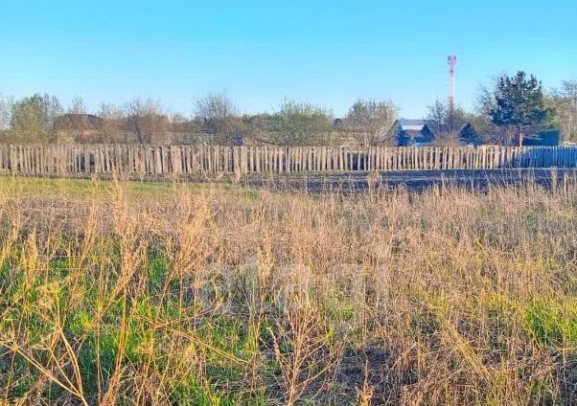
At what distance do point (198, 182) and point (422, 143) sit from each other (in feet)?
136

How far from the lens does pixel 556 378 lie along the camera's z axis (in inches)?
151

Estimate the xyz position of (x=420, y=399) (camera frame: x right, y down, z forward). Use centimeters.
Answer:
(71, 106, 333)

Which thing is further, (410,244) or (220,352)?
(410,244)

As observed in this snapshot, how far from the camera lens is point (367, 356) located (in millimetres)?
4350

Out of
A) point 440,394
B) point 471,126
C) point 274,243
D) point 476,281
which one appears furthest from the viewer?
point 471,126

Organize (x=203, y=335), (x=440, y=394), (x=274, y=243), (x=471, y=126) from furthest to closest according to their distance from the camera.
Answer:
(x=471, y=126) > (x=274, y=243) > (x=203, y=335) > (x=440, y=394)

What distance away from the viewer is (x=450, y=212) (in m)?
10.1

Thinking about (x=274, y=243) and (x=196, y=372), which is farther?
(x=274, y=243)

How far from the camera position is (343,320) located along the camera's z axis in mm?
4944

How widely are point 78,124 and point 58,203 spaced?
30266mm

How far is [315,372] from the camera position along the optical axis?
4166mm

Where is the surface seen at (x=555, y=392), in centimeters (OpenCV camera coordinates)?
(154, 110, 358)

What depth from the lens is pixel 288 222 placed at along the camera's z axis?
8.26 metres

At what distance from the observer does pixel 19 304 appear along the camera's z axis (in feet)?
18.8

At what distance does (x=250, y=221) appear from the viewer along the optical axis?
29.7ft

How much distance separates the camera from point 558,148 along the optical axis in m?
36.1

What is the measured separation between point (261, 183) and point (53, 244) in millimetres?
10614

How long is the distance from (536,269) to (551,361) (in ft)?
8.13

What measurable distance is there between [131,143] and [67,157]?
5.68m

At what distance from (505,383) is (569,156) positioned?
115 ft

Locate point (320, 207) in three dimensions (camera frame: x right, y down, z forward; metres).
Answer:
(0.57, 0.10, 11.17)

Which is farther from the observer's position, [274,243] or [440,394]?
[274,243]
